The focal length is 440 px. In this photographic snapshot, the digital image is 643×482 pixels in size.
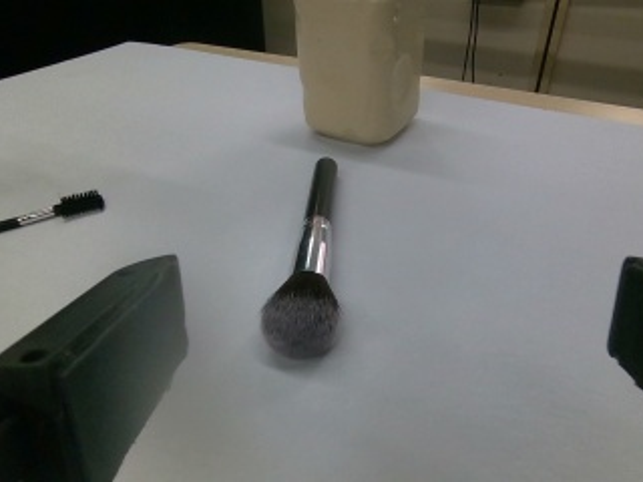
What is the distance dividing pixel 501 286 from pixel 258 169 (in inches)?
7.68

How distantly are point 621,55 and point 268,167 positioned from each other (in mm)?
1353

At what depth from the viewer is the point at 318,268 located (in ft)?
0.715

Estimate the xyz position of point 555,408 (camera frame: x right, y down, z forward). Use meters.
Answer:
(0.092, 0.066, 0.163)

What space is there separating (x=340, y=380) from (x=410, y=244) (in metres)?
0.098

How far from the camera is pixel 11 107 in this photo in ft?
1.548

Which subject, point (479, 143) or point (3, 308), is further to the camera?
point (479, 143)

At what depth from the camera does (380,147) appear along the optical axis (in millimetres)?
348

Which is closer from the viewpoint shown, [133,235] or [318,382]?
[318,382]

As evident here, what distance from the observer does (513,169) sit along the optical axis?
1.006 ft

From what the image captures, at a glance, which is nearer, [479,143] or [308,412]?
[308,412]

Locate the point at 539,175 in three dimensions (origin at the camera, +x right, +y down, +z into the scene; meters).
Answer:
(0.156, -0.047, 0.299)

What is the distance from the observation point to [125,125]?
16.36 inches

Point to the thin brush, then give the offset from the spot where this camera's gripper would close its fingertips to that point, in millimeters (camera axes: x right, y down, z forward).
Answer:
(23, 217), offset (-210, -21, 186)

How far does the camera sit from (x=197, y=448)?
166 mm

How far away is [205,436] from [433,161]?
24.3 cm

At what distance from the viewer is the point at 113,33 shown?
1.129 metres

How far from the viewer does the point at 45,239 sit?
0.279m
